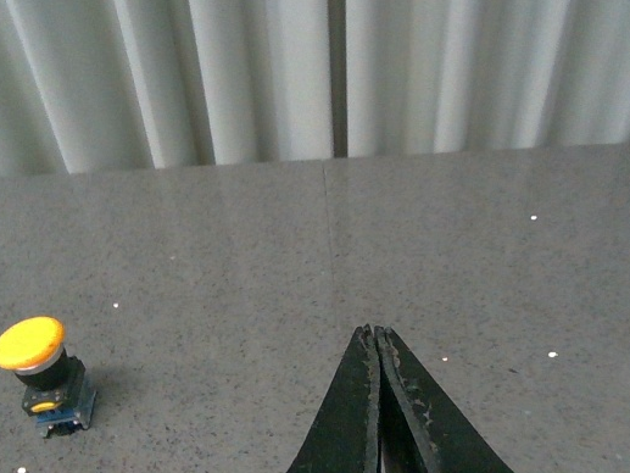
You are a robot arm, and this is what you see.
distance from camera to the spot at [128, 210]? (Unit: centimetres) No need to be exact. Answer in JSON. Answer: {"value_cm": 56}
What is the depth value of the spot at [106, 450]? (Unit: centimetres) No need to be exact. Answer in JSON. Answer: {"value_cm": 31}
Which of these two is further from the camera: the spot at [367, 322], the spot at [133, 6]? Answer in JSON. Answer: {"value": "spot at [133, 6]"}
checking depth order, the spot at [336, 77] or the spot at [619, 398] nearer the camera? Answer in JSON. Answer: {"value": "spot at [619, 398]"}
Estimate depth: the spot at [120, 7]. (Unit: centimetres) No need to be exact. Answer in JSON. Answer: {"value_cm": 55}
